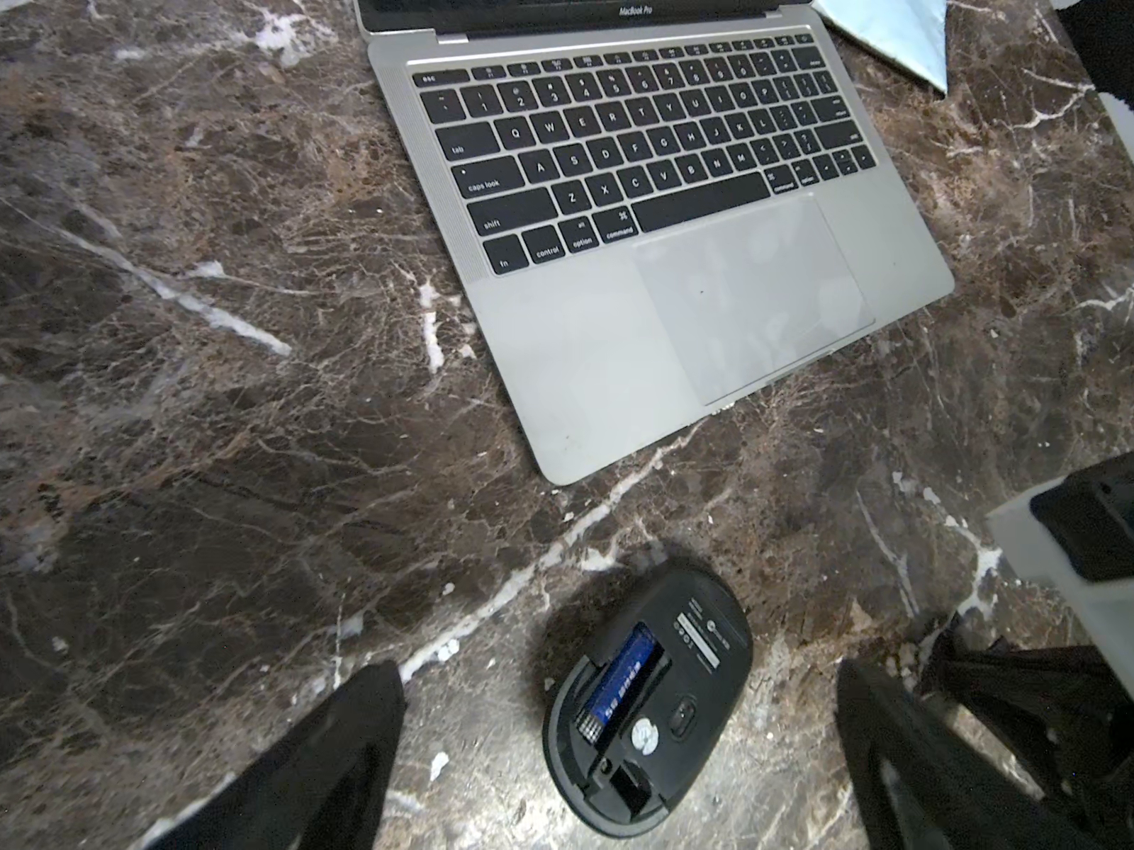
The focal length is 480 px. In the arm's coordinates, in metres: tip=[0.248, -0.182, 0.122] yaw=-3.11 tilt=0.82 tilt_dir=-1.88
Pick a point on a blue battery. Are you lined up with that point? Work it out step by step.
Blue battery: at (624, 686)
Going straight down, the gripper lands at: (528, 624)
Gap right in the image ≈ 0.032 m
Gap up in the image ≈ -0.019 m
Image right, in the arm's axes = (cos(yaw), sin(yaw)) = (cos(-3.11), sin(-3.11)) = (-1.000, -0.032)
Image up, in the arm's axes = (-sin(yaw), cos(yaw)) = (0.032, -1.000)
Move = gap right × image right + gap up × image up = 0.032 × (-1.000, -0.032) + (-0.019) × (0.032, -1.000) = (-0.033, 0.018) m
Goal = tip + move = (0.248, -0.182) + (-0.033, 0.018) = (0.215, -0.164) m
Distance to move = √((-0.033)² + 0.018²) = 0.038 m
Lined up (within 0.02 m)? 0.038 ≥ 0.02, so no
